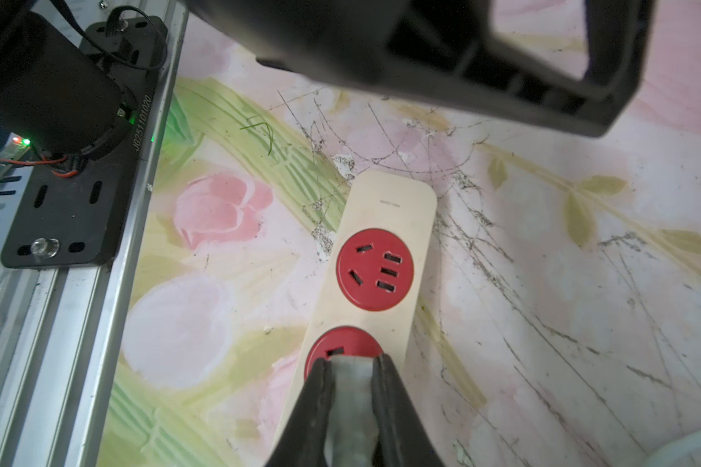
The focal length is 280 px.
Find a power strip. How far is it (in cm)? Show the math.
Pixel: (362, 317)
Edges: (318, 301), (410, 329)
Size in the image = sqrt((410 - 318)^2 + (329 - 301)^2) = 96 px
Real size ≈ 4.4 cm
Depth = focal length * real size / size in the image = 280 * 4.4 / 96 = 12.8 cm
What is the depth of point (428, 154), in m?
0.185
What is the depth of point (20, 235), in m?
0.184
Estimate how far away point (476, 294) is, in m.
0.155
